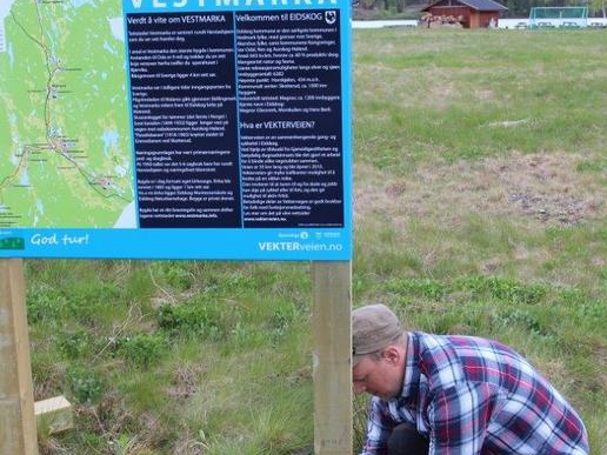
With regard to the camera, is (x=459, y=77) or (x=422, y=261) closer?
(x=422, y=261)

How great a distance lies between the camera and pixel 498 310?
6358 mm

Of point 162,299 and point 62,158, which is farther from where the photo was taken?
point 162,299

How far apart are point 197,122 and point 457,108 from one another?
1612 centimetres

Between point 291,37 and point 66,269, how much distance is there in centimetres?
499

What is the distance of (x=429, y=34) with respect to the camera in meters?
47.5

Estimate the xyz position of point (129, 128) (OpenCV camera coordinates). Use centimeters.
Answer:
(-60, -34, 315)

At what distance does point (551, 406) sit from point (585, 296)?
3768 millimetres

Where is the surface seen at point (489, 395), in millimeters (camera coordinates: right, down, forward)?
(697, 628, 3244)

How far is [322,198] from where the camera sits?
3036 mm

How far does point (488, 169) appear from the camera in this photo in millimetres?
13116

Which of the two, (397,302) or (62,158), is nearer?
(62,158)

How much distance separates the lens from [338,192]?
3010 millimetres

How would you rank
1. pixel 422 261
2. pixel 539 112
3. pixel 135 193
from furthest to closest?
pixel 539 112, pixel 422 261, pixel 135 193

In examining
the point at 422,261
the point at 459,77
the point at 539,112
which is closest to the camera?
the point at 422,261

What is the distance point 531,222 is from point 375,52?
78.1 ft

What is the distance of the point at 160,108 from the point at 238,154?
12.5 inches

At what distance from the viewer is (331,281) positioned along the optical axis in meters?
3.07

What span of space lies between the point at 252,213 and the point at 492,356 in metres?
1.07

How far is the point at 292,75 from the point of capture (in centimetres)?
298

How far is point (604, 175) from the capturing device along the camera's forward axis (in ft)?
40.4

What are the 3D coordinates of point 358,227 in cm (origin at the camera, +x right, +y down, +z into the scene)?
(59, 0, 940)

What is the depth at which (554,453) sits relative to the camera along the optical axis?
3393 millimetres
